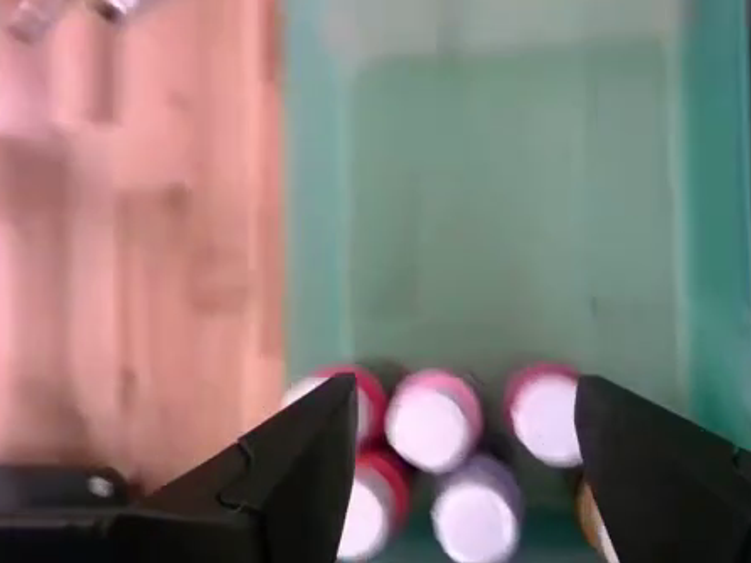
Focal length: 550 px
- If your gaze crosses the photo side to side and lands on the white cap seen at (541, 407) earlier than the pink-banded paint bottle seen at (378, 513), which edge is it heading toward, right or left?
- Left
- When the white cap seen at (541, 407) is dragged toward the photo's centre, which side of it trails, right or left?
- Right
